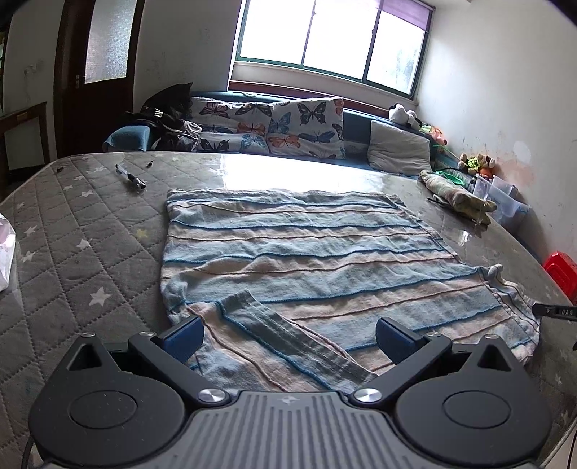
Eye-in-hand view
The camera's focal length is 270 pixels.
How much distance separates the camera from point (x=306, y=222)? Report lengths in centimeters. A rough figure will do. 38
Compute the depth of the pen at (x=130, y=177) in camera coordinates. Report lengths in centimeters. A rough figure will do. 39
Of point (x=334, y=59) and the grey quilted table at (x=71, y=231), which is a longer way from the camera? point (x=334, y=59)
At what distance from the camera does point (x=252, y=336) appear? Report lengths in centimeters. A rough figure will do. 20
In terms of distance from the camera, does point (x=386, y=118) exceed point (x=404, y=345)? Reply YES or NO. YES.
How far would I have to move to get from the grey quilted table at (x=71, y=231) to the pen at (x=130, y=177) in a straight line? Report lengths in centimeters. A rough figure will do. 16
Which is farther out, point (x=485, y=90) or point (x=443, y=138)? point (x=443, y=138)
